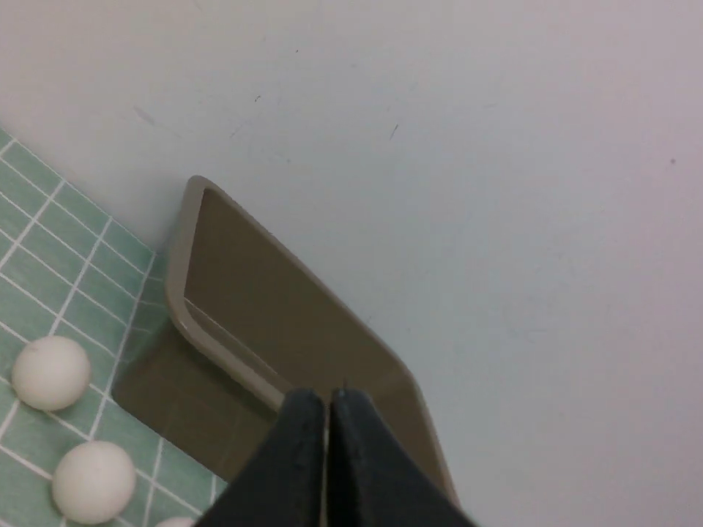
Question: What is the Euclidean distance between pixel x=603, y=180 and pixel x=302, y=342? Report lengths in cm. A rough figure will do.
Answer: ~30cm

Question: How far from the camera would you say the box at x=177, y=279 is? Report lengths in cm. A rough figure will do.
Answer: ~38cm

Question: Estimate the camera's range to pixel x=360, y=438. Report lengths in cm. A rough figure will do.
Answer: ~9cm

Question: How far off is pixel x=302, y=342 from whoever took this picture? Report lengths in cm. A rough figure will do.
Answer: ~61cm

